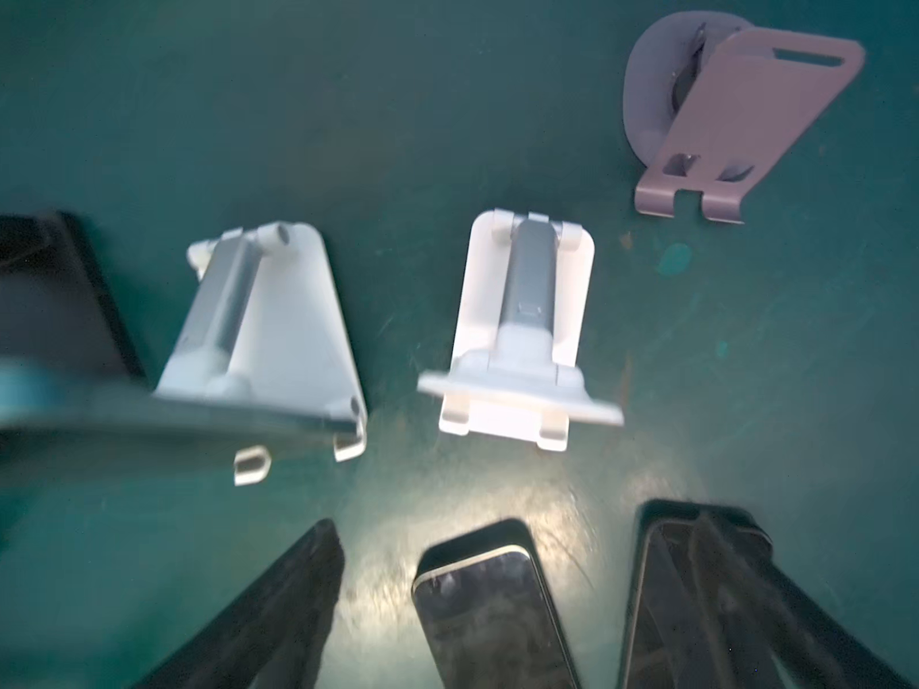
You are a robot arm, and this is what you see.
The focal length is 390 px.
how far is the black phone located at [485, 608] in front of gripper along the direction its pointing
Tell me briefly.
About 0.071 meters.

Using the camera on my hand, how far up or down is the black phone located at [485, 608] from where I point? Answer in a sentence.
Jog 0.146 meters down.

How far must the arm move sideways so the gripper is aligned with the black phone located at [485, 608]? Tell me briefly.
Probably 0.013 meters left.

